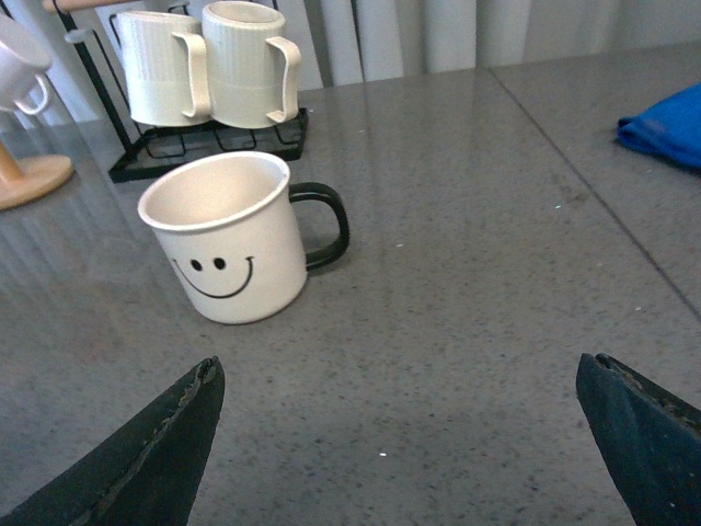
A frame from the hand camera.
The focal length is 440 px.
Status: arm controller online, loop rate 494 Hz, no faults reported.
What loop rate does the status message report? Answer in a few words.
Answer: 494 Hz
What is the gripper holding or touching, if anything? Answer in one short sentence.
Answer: The gripper isn't holding anything.
Quick one: the blue cloth seen at (x=662, y=127) or the point at (x=246, y=162), which is farther out from the camera?
Answer: the blue cloth seen at (x=662, y=127)
From the camera's point of view, is the point at (x=82, y=411) or the point at (x=504, y=139) farther away?
Answer: the point at (x=504, y=139)
what's the gap in depth from the point at (x=627, y=461) to the point at (x=518, y=345)
Answer: 16.3 centimeters
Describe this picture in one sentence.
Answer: A white mug with a smiley face and a black handle sits tilted on a speckled grey surface, with more white mugs on racks behind it, a blue cloth off to the right, and two dark gripper fingers in the foreground.
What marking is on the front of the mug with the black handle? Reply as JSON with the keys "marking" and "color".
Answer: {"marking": "smiley face", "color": "black"}
